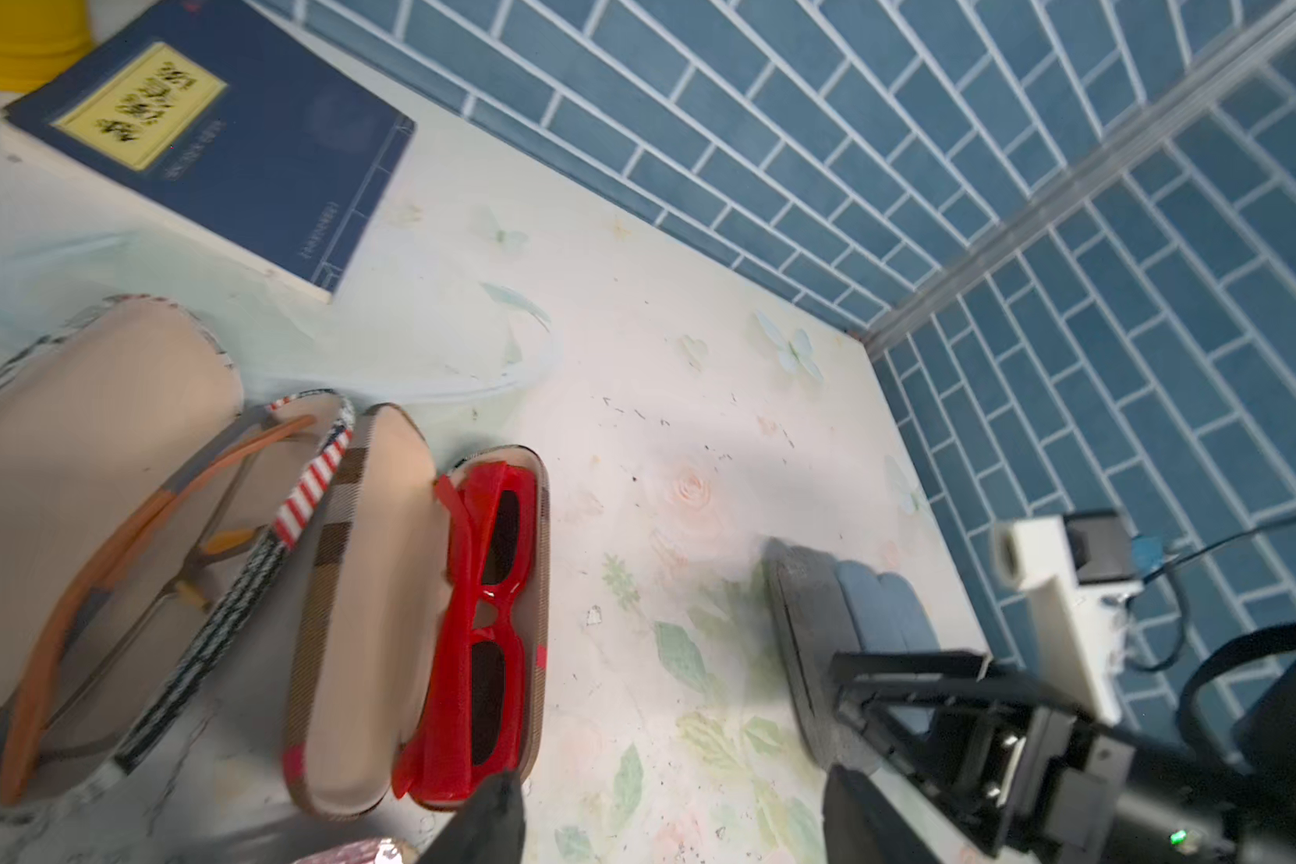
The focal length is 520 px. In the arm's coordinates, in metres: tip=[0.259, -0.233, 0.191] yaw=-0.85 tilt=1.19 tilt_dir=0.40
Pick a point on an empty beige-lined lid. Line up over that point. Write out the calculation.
Empty beige-lined lid: at (353, 669)
Where the gripper would land: (391, 831)
Gap right in the image ≈ -0.037 m
Gap up in the image ≈ 0.046 m
Image right, in the arm's axes = (cos(yaw), sin(yaw)) = (cos(-0.85), sin(-0.85)) = (0.660, -0.751)
Image up, in the arm's axes = (-sin(yaw), cos(yaw)) = (0.751, 0.660)
Move = gap right · image right + gap up · image up = -0.037 · (0.660, -0.751) + 0.046 · (0.751, 0.660) = (0.010, 0.058) m
Target = tip + move = (0.259, -0.233) + (0.010, 0.058) = (0.269, -0.175) m
Length of the move = √(0.010² + 0.058²) = 0.059 m
Lined up before the move (within 0.02 m)? 0.059 ≥ 0.02, so no
